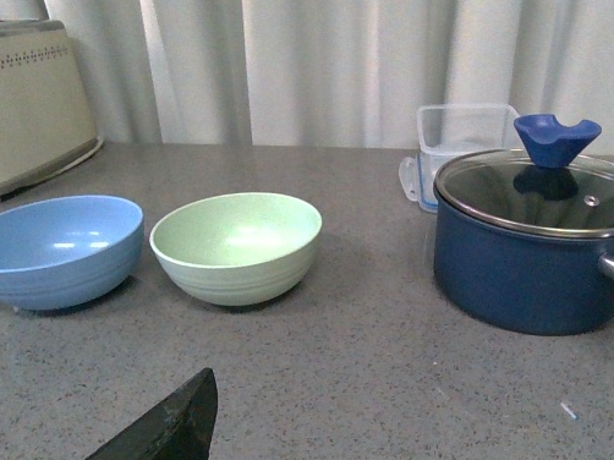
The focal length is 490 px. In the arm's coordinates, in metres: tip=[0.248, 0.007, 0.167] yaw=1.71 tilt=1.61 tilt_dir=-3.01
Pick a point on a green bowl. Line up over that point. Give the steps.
Green bowl: at (236, 244)
Going straight down, the gripper lands: below the image
Gap right in the image ≈ -0.132 m
Gap up in the image ≈ 0.332 m
Image right, in the arm's axes = (cos(yaw), sin(yaw)) = (cos(1.71), sin(1.71)) = (-0.139, 0.990)
Image up, in the arm's axes = (-sin(yaw), cos(yaw)) = (-0.990, -0.139)
Move = gap right × image right + gap up × image up = -0.132 × (-0.139, 0.990) + 0.332 × (-0.990, -0.139) = (-0.310, -0.177) m
Target = tip + move = (0.248, 0.007) + (-0.310, -0.177) = (-0.062, -0.170) m
Distance to move = √((-0.310)² + (-0.177)²) = 0.357 m
Lined up before moving (within 0.02 m)? 0.357 ≥ 0.02, so no
